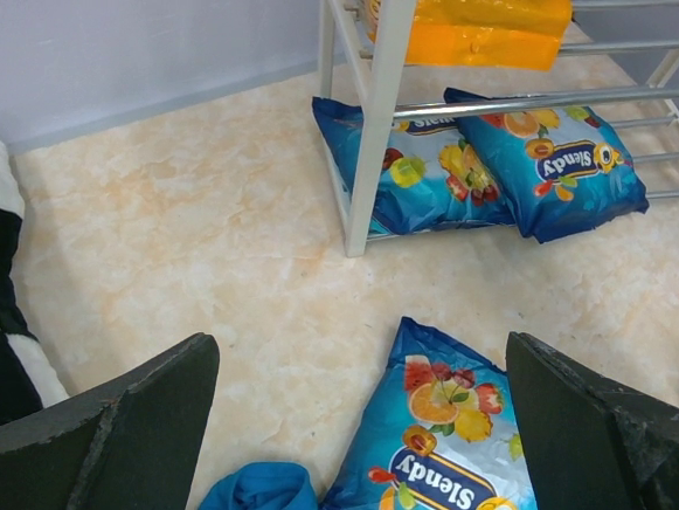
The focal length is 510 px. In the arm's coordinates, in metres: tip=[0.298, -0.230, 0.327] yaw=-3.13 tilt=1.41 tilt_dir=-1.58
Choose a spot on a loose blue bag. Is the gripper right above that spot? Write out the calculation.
Loose blue bag: at (454, 456)
Going straight down, the gripper lands at: (324, 493)
Error right in the picture ≈ 0.098 m
Error up in the picture ≈ 0.025 m
Picture right, in the arm's axes = (cos(yaw), sin(yaw)) = (cos(-3.13), sin(-3.13)) = (-1.000, -0.012)
Picture up, in the arm's axes = (-sin(yaw), cos(yaw)) = (0.012, -1.000)
Move = error right × picture right + error up × picture up = 0.098 × (-1.000, -0.012) + 0.025 × (0.012, -1.000) = (-0.098, -0.026) m
New position = tip + move = (0.298, -0.230) + (-0.098, -0.026) = (0.200, -0.256) m
Length of the move = √((-0.098)² + (-0.026)²) = 0.101 m
Lined up (within 0.02 m)? 0.101 ≥ 0.02, so no
